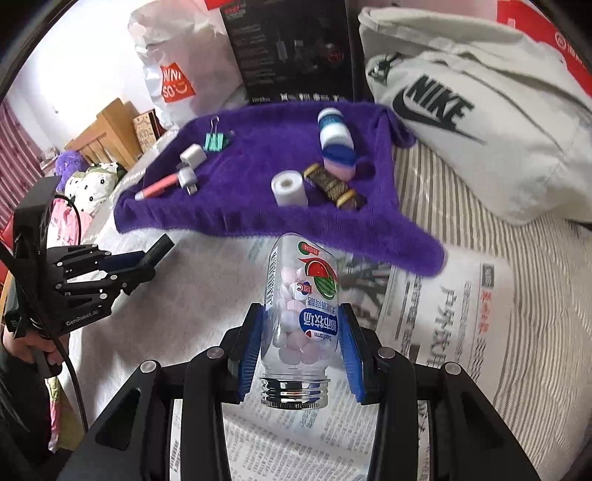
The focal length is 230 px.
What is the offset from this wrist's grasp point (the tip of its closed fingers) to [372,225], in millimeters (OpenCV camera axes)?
(50, -56, 29)

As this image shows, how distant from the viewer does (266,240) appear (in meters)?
0.207

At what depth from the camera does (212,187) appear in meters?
0.257

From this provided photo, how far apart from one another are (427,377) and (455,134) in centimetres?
23.0

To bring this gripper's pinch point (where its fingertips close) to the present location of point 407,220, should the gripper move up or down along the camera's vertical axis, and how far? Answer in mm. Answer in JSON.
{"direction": "up", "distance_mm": 59}

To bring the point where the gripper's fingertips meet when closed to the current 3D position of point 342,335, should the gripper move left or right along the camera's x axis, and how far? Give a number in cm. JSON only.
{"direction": "right", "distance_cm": 1.8}

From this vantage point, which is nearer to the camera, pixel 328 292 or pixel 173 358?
pixel 328 292

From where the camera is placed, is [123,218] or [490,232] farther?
[123,218]

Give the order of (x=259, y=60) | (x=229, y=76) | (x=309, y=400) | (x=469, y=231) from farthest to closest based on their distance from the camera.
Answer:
(x=229, y=76) > (x=259, y=60) > (x=469, y=231) > (x=309, y=400)

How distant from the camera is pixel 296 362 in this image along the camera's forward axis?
0.091 m

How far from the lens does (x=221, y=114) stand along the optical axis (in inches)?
12.33

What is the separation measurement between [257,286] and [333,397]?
0.349 feet

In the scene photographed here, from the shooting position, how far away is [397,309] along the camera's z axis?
0.509 feet

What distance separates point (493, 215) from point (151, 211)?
391 mm

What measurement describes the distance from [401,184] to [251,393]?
239 mm

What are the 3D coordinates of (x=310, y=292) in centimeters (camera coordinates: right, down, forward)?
(0.4, 1.8, 10.4)

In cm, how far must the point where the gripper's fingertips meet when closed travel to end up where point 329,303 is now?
2.8

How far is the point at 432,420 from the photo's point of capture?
2.06 inches

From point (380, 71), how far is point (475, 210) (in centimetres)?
22.4

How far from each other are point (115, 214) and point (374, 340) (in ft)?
1.155

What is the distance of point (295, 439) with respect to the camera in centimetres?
11.0

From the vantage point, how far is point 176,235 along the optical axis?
0.234 meters

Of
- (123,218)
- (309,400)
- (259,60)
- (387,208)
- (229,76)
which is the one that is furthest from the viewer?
(229,76)

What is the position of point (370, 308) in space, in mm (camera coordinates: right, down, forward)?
(52, 42, 160)

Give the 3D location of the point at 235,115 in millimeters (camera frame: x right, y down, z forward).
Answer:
(-105, -219, 308)

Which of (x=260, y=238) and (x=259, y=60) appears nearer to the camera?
(x=260, y=238)

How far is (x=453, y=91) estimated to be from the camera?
14.9cm
